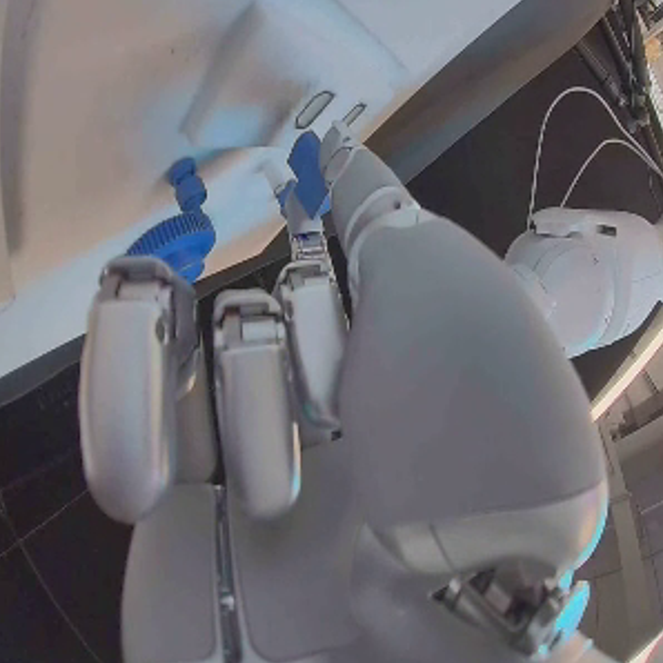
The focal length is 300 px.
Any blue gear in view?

yep

